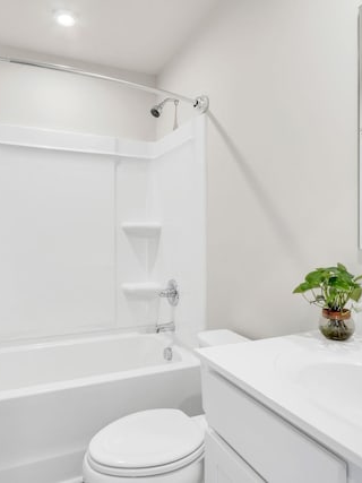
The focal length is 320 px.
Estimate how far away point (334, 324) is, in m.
0.99
